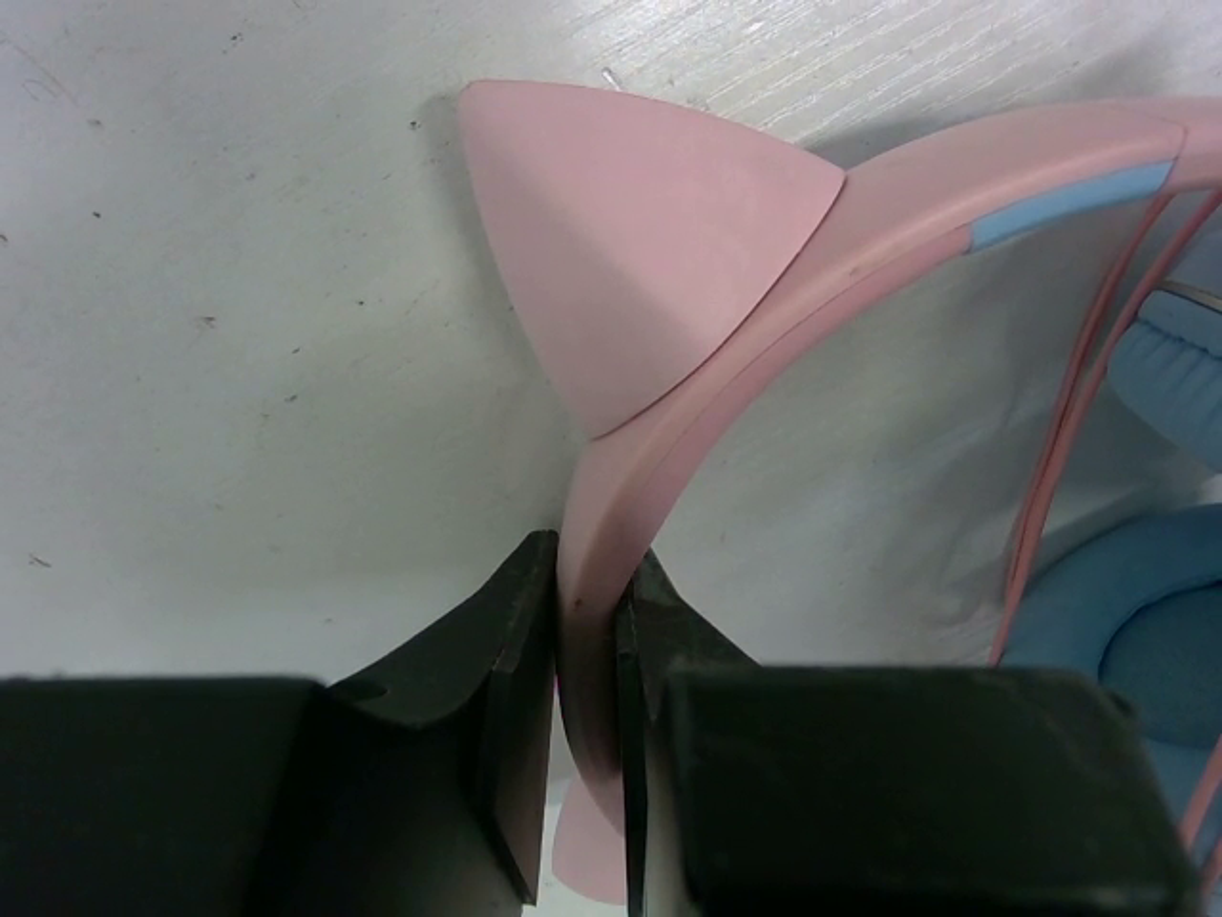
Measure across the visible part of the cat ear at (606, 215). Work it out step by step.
Real size ≈ 3.9 cm
Opposite edges: (505, 282), (743, 126)
Apparent size = √((743 - 505)² + (282 - 126)²) = 285 px
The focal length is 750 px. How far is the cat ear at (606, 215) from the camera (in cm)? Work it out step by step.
Depth = focal length · real size / apparent size = 750 · 3.9 / 285 = 10.3 cm
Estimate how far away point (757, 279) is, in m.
0.095
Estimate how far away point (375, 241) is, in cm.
11.4
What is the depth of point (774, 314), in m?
0.093
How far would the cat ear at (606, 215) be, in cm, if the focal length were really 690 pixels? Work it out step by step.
Depth = focal length · real size / apparent size = 690 · 3.9 / 285 = 9.4 cm
